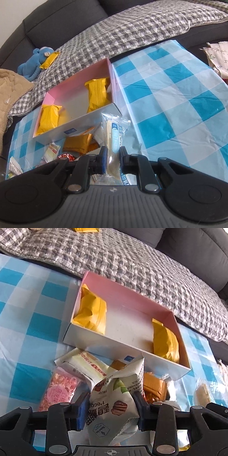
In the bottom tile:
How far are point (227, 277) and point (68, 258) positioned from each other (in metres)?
1.126

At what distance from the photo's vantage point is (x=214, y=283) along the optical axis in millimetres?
1061

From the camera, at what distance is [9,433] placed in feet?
0.204

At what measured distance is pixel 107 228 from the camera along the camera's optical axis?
2.429 feet

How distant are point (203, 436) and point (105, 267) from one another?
0.476 meters

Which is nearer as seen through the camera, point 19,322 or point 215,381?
point 19,322

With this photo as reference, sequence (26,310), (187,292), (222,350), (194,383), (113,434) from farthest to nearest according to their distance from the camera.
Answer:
(222,350), (187,292), (194,383), (26,310), (113,434)

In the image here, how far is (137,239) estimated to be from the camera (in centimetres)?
84.6

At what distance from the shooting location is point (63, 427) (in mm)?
73

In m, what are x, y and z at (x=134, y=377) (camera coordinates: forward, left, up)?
(0.139, -0.016, -0.027)

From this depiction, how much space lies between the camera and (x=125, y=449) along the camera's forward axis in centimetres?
5.9

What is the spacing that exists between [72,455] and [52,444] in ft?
0.034

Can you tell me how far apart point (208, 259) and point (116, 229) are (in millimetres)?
589

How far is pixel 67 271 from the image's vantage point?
420 millimetres

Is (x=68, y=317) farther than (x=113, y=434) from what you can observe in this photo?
Yes

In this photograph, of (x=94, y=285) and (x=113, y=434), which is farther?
(x=94, y=285)

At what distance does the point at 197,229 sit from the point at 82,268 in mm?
850

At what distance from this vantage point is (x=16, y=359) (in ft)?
0.779

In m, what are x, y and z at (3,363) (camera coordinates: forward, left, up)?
(0.222, 0.154, -0.029)

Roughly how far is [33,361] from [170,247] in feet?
3.205

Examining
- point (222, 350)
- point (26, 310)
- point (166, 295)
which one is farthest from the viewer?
point (222, 350)

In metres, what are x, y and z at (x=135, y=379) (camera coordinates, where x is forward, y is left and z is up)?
(0.139, -0.017, -0.029)

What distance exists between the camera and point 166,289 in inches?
21.18
